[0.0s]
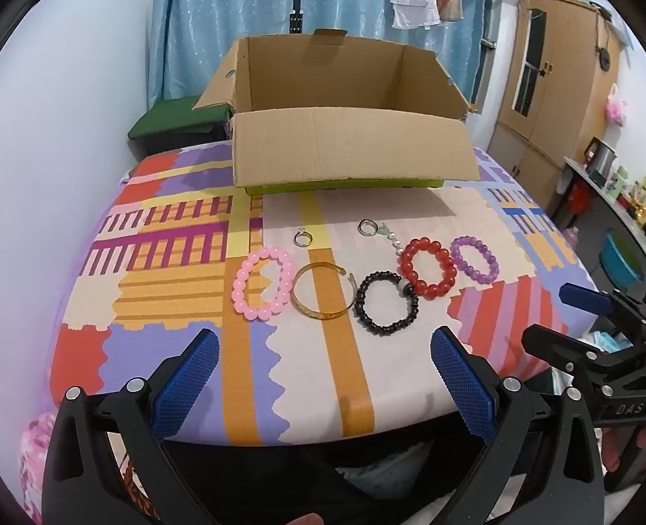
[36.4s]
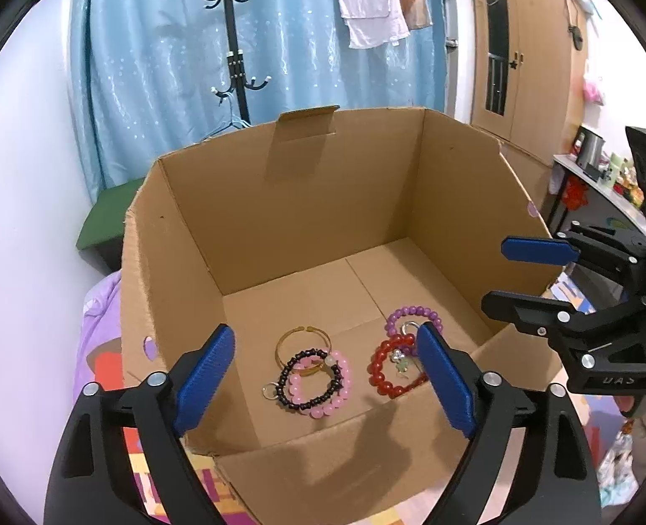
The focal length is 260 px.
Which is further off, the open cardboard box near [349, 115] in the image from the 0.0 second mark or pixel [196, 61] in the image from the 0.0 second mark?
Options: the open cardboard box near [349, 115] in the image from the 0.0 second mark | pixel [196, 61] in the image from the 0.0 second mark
pixel [196, 61] in the image from the 0.0 second mark

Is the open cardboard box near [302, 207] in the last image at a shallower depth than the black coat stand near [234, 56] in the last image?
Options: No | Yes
Yes

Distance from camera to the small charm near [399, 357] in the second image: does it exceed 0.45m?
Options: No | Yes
No

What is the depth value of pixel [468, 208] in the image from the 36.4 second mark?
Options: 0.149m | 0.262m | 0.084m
0.262m

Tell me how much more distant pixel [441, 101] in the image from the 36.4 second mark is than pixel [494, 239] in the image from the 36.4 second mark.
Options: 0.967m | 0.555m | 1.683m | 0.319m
0.967m

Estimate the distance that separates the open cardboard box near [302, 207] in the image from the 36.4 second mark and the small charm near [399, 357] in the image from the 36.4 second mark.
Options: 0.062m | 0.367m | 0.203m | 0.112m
0.203m

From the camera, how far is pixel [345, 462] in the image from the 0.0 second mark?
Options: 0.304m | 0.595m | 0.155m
0.304m

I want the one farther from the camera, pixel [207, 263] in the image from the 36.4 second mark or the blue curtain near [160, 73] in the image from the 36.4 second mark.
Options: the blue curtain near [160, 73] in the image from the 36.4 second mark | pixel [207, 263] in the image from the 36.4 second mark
the blue curtain near [160, 73] in the image from the 36.4 second mark

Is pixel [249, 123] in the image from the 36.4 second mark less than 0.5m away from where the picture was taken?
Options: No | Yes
No

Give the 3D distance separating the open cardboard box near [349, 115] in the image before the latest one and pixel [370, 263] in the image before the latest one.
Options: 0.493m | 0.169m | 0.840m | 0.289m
0.169m

